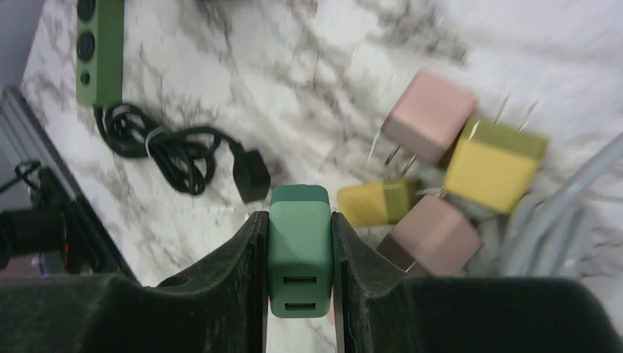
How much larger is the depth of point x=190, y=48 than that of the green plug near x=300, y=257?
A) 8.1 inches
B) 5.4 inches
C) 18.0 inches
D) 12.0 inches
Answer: A)
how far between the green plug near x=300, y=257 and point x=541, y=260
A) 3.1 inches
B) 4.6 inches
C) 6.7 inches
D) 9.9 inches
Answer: B)
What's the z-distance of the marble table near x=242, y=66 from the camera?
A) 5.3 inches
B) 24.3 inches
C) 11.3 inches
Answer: C)
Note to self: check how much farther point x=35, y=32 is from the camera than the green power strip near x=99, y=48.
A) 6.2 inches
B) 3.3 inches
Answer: A)
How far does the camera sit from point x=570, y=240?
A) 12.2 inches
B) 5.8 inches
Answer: B)
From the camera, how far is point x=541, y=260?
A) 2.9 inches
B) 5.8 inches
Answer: B)
